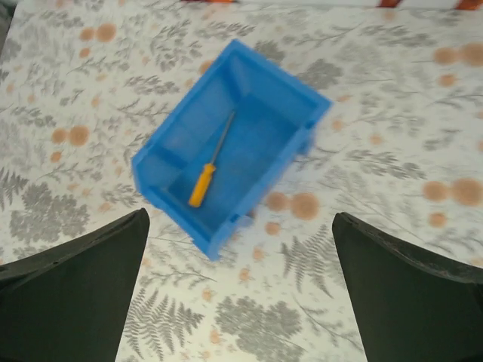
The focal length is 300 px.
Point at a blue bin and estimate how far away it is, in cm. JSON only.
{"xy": [260, 143], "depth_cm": 45.7}
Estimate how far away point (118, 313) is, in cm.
11.6
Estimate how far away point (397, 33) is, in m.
0.449
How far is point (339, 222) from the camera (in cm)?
14.1
